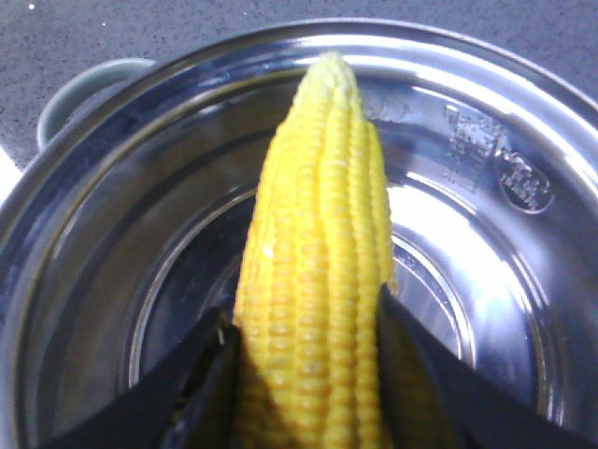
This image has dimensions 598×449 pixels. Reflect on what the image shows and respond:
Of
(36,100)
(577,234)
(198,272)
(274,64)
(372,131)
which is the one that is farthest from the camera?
(36,100)

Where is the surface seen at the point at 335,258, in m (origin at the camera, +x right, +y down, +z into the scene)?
(0.009, 0.010, 0.105)

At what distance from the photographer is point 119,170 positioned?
0.613 feet

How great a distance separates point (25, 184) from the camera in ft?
0.562

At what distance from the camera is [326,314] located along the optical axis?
0.319 ft

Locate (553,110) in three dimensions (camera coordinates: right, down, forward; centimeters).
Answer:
(9.2, -3.7, 16.5)

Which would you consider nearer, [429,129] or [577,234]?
[577,234]

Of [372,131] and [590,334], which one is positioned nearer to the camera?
[372,131]

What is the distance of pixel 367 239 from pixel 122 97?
0.129m

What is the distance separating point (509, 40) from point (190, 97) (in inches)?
10.93

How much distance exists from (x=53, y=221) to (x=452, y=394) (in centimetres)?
15.4

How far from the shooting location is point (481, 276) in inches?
8.28

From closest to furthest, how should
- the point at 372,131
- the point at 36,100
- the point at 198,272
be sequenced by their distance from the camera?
the point at 372,131, the point at 198,272, the point at 36,100

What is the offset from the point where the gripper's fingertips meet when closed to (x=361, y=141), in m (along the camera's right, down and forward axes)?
(0.015, -0.052, 0.012)

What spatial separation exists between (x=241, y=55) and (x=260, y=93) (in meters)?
0.017

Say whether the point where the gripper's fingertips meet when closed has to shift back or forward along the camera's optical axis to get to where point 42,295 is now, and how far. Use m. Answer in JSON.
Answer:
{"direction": "forward", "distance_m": 0.050}

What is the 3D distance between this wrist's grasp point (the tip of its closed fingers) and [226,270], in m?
0.114

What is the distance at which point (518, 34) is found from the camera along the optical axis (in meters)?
0.360

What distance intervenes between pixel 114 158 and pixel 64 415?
96 millimetres

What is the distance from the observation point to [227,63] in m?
0.195

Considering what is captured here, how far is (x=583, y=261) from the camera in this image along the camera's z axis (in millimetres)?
169

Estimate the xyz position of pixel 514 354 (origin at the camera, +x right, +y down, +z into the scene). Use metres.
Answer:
(0.092, 0.059, 0.195)

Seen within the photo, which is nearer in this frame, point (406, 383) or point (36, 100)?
point (406, 383)

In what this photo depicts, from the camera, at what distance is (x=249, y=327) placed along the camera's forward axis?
0.327 feet

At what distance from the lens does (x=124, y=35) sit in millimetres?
380

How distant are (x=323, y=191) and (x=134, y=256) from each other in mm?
119

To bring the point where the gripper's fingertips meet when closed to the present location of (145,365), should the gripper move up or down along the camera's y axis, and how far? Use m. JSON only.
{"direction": "down", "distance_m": 0.033}
